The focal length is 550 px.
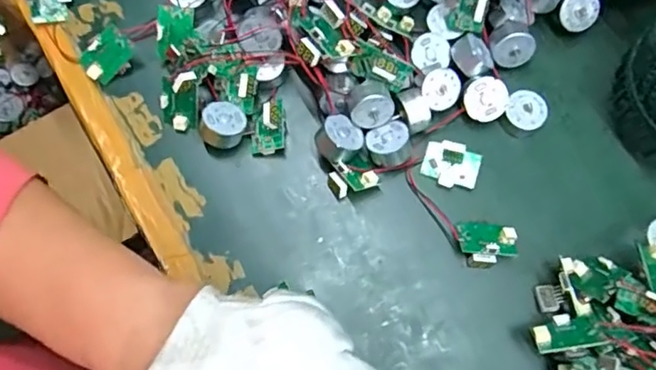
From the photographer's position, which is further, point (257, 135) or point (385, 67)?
point (257, 135)

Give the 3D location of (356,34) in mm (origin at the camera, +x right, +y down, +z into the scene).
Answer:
(16, -83, 303)

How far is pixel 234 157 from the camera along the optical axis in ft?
1.029

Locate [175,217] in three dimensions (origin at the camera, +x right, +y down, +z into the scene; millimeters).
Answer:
(-82, 17, 301)

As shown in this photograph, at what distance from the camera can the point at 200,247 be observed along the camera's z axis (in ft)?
0.977

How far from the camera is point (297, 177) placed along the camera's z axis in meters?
0.311

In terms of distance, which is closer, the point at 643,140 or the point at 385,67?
the point at 385,67

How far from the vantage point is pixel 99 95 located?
32.0 cm

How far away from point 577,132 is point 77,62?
29.3 centimetres

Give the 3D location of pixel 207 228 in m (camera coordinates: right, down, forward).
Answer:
(-0.065, 0.023, 0.300)

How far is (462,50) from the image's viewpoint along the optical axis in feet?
1.013

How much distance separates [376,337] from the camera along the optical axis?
28.4cm

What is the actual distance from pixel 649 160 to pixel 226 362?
0.250 meters

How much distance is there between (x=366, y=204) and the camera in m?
0.303

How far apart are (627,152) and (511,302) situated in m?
0.111

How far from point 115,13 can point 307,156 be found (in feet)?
0.484

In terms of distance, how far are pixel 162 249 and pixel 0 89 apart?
34.9 cm

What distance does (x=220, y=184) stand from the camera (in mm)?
308

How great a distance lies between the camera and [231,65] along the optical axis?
1.008 feet

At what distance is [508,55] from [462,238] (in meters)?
0.111
